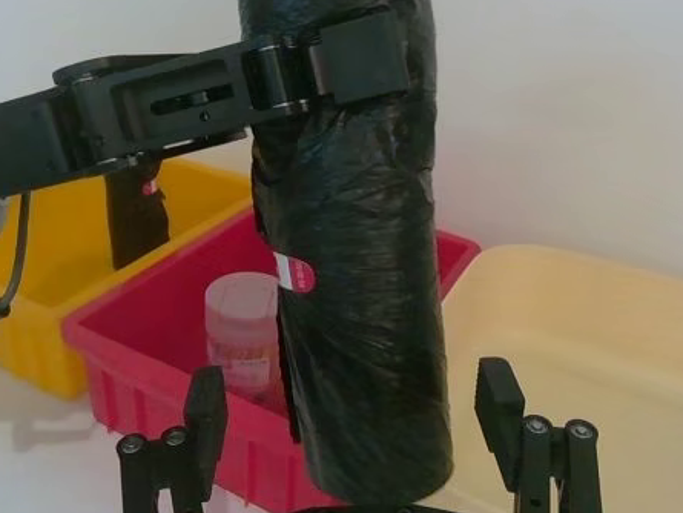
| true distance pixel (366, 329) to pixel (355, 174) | 3.8 cm |
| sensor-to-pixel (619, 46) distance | 41.8 cm |
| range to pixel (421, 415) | 15.6 cm |
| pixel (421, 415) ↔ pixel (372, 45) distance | 9.1 cm |
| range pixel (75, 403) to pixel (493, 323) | 29.5 cm |
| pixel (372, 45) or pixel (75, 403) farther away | Pixel (75, 403) |
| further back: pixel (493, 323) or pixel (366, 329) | Pixel (493, 323) |
